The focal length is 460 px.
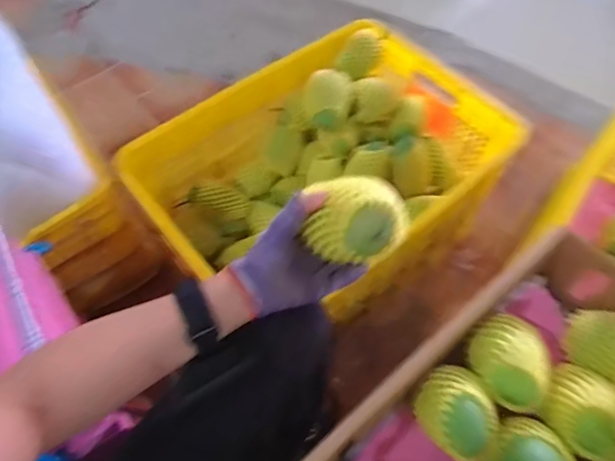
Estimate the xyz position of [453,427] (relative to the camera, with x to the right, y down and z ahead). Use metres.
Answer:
(0.128, 0.172, 0.406)

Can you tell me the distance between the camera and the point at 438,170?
899 millimetres

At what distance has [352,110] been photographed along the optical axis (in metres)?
0.856

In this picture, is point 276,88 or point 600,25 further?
point 600,25

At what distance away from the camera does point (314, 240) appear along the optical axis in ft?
1.416

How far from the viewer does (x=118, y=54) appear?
4.631 ft

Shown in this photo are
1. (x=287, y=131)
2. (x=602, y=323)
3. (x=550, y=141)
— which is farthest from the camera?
(x=550, y=141)

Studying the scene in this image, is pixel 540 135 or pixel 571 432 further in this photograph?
pixel 540 135

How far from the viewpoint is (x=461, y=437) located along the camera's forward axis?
15.96 inches

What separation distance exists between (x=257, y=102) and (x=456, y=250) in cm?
50.3

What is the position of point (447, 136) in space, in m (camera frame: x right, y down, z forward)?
(0.283, -0.190, 0.941)

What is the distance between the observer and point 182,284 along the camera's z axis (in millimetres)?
410

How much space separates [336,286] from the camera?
1.547 ft

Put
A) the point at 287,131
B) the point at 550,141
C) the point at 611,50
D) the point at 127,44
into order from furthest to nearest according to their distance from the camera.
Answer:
the point at 611,50, the point at 127,44, the point at 550,141, the point at 287,131

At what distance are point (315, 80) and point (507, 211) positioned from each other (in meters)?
0.615

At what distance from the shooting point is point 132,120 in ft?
4.190

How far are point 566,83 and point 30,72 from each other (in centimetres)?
196.4

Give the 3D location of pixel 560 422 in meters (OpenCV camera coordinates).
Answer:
(0.229, 0.174, 0.421)

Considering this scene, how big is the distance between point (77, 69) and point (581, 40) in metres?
1.870

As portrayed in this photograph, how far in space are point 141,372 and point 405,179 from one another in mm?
622

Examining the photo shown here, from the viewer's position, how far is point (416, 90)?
924 millimetres

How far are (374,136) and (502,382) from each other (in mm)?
569

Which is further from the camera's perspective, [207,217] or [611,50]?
[611,50]
